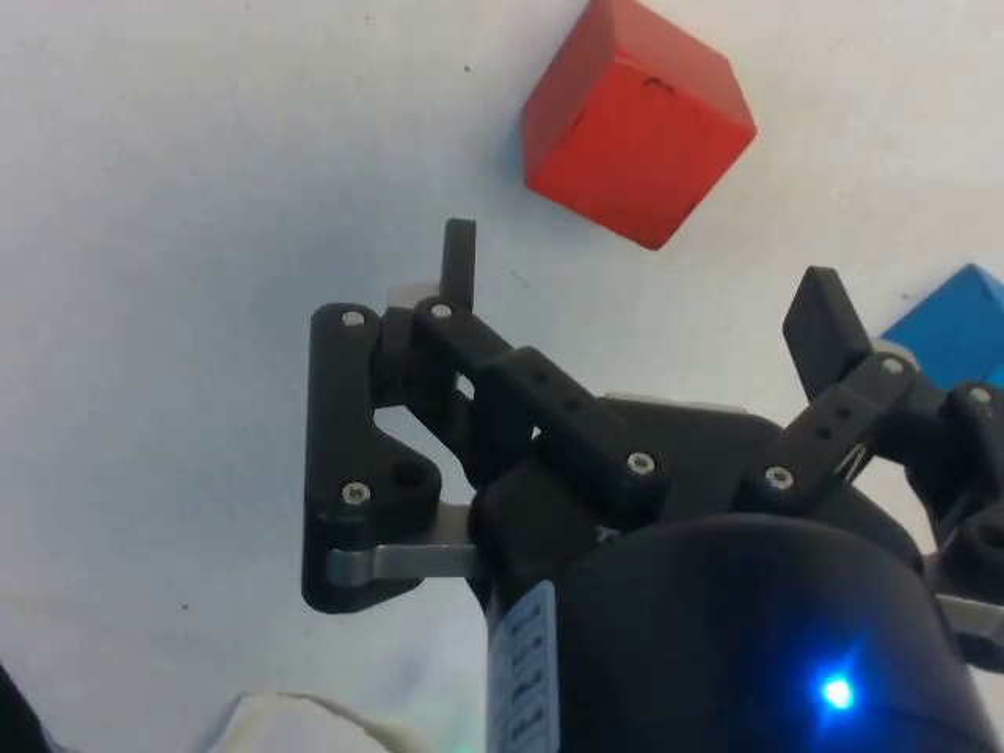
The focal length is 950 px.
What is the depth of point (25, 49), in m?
0.307
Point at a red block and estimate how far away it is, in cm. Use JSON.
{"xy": [636, 118], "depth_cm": 26.9}
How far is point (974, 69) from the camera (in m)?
0.315
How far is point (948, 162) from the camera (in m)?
0.338
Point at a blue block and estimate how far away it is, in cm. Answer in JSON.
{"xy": [953, 330], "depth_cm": 36.1}
